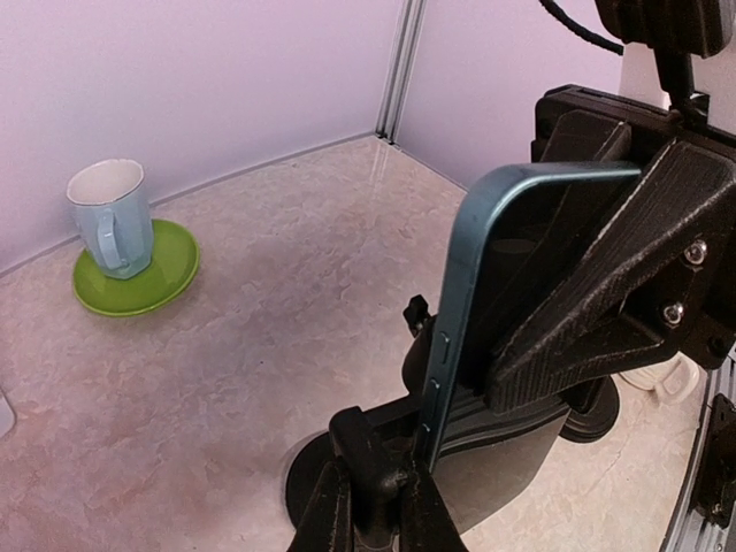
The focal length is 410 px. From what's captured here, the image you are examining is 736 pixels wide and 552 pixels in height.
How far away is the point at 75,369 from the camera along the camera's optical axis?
30.6cm

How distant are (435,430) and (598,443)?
0.372 meters

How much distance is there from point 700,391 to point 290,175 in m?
0.675

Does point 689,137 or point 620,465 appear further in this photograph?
point 620,465

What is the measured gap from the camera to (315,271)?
45.3 cm

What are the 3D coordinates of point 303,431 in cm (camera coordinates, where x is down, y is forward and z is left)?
(12.9, 31.8, 5.5)

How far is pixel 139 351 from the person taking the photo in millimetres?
338

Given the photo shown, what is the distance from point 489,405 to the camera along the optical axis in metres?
0.075

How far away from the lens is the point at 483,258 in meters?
0.061

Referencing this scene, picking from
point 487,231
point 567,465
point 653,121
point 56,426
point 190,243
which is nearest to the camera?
point 487,231

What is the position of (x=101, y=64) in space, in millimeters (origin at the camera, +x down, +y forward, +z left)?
(-238, 344, 300)

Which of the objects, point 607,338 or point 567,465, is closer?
point 607,338

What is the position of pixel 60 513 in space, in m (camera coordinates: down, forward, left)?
(0.186, 0.214, 0.242)

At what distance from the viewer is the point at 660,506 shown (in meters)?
0.294

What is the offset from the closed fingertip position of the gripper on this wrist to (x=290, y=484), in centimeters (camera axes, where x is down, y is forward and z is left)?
(10.4, 17.7, 6.0)

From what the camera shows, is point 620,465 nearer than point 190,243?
Yes

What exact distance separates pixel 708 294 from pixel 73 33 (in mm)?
529

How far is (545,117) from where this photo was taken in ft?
0.378

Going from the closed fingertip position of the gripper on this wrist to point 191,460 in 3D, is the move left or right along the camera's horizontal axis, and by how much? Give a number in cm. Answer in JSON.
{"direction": "left", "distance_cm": 14.3}

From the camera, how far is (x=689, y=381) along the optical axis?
340 mm

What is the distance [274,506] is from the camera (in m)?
0.268

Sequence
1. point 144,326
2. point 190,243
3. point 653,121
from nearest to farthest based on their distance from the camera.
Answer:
point 653,121 → point 144,326 → point 190,243

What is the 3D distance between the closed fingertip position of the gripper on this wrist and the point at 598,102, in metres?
0.125

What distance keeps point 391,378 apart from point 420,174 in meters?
0.395

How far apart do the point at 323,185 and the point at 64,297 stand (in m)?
0.382

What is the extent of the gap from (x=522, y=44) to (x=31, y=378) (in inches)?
30.19

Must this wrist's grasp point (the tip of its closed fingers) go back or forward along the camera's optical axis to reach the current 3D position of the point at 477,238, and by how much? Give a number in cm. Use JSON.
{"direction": "back", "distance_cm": 3.5}
